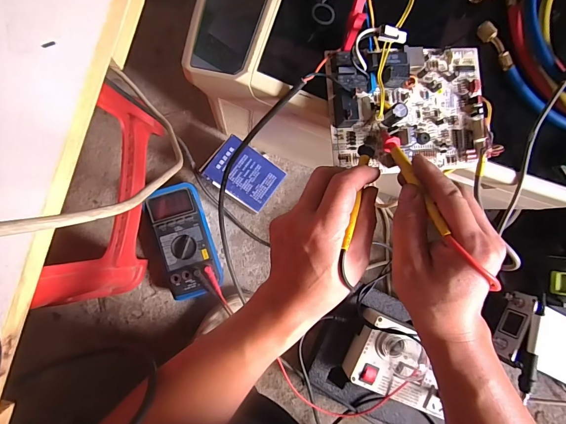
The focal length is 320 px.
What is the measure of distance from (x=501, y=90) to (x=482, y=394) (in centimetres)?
30.6

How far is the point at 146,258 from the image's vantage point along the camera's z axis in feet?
1.918

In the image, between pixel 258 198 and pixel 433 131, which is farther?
pixel 258 198

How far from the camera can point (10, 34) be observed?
15.9 centimetres

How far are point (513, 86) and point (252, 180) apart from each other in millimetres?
361

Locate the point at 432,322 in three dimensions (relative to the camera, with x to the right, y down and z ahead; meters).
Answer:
(0.112, 0.083, 0.243)

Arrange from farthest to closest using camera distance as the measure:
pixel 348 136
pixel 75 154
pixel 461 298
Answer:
pixel 348 136
pixel 461 298
pixel 75 154

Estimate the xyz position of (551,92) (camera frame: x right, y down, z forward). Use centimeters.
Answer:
(27.2, -12.1, 32.9)

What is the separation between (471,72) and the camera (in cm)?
34.2

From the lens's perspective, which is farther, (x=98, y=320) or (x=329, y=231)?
(x=98, y=320)

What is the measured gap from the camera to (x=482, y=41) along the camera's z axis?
0.345 m

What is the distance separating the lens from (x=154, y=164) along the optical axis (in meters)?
0.594

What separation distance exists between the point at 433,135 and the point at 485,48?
0.115 metres

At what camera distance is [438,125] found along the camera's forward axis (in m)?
0.336

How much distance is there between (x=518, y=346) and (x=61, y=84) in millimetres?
624

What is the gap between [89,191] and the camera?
1.892 feet

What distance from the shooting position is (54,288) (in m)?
0.359

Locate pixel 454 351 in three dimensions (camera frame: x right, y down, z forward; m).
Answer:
(0.127, 0.104, 0.240)

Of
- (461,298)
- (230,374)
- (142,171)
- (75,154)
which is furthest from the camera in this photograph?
(142,171)

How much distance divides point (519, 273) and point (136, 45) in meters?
0.777

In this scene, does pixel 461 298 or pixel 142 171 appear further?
pixel 142 171

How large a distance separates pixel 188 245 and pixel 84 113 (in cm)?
41.0

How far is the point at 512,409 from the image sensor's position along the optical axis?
0.780ft
